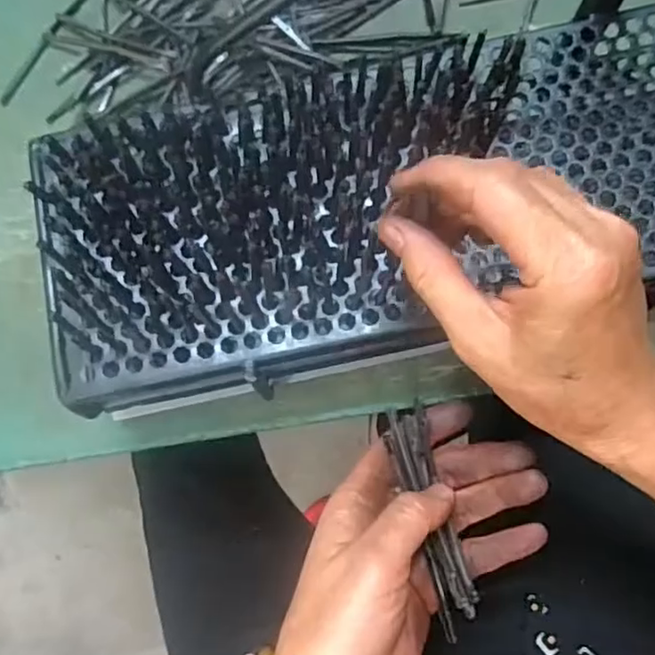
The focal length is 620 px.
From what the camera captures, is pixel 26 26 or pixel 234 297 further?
pixel 26 26

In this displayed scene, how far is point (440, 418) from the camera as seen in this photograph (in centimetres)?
29.0

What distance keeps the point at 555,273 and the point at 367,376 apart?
190 millimetres

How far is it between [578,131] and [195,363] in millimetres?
227

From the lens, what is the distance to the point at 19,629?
0.922 metres

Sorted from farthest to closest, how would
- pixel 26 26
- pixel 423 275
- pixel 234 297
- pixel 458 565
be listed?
pixel 26 26 → pixel 234 297 → pixel 458 565 → pixel 423 275

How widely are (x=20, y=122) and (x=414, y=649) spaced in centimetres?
40.8

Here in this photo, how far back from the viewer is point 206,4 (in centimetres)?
43.9

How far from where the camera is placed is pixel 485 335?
22.8 cm

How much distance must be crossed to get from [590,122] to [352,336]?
16.5cm

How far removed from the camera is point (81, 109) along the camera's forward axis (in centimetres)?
43.2

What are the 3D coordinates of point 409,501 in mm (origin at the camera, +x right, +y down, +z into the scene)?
(36, 76, 256)

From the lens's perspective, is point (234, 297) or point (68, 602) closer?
point (234, 297)

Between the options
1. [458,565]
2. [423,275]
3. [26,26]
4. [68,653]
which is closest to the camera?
[423,275]

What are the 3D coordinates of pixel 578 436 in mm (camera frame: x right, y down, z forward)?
(96, 43, 230)

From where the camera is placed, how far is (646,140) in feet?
1.050

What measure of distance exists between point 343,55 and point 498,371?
0.941ft

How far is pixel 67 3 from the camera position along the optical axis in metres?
0.455

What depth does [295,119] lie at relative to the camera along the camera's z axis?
418mm

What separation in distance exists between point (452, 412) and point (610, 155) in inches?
6.10

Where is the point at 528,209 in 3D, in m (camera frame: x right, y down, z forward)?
(0.065, -0.036, 0.202)

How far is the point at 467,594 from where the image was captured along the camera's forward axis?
271 millimetres
